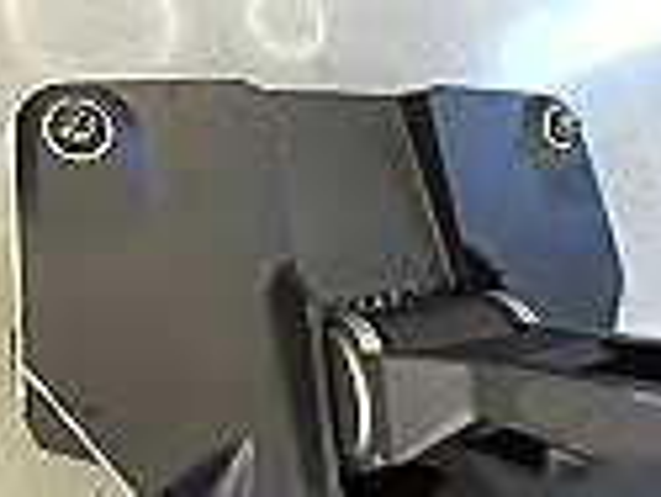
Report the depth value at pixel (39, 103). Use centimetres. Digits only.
39.5
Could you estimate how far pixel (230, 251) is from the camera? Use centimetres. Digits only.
42.6
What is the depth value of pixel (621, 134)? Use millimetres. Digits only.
1086
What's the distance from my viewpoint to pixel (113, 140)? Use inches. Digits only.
16.1
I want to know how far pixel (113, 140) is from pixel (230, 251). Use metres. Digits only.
0.138
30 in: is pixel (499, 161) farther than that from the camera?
nope
